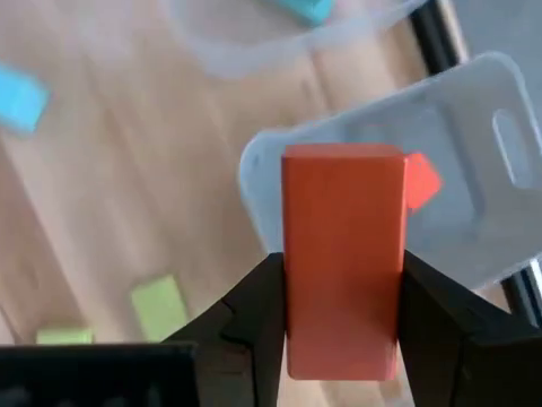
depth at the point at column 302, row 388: 29.4 cm
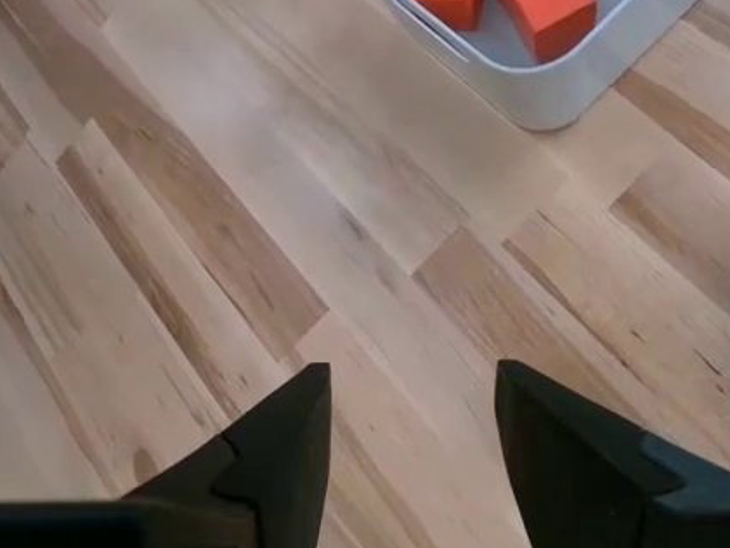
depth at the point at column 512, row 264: 28.0 cm
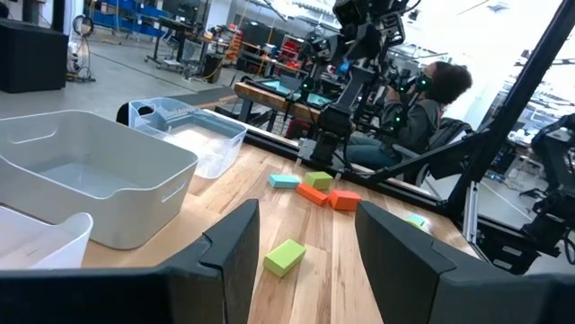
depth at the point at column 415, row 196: 75.8 cm
